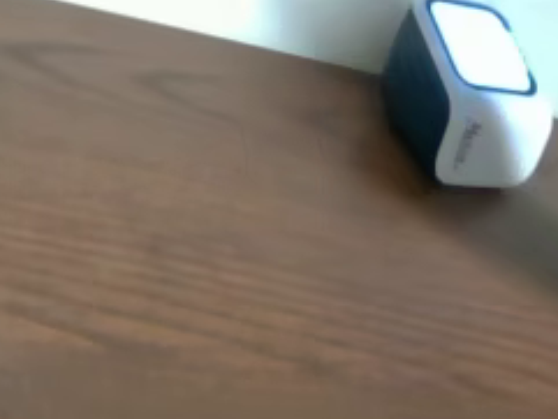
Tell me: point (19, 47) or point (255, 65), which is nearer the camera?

point (19, 47)

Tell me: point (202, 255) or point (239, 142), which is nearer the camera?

point (202, 255)

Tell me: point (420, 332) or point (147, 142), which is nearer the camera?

point (420, 332)

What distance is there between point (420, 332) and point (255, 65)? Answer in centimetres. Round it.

27

